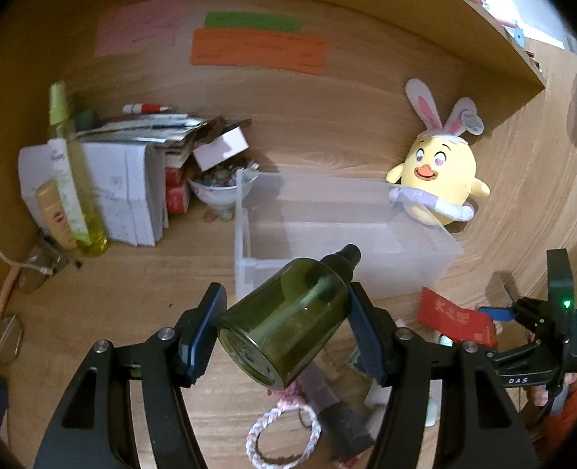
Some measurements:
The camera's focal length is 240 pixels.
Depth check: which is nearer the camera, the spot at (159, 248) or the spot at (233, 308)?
the spot at (233, 308)

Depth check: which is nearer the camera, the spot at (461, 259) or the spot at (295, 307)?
the spot at (295, 307)

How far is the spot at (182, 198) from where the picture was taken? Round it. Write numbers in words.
twenty-nine centimetres

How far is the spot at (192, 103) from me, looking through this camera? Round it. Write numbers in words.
thirty-one centimetres

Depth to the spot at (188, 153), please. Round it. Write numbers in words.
twenty-nine centimetres

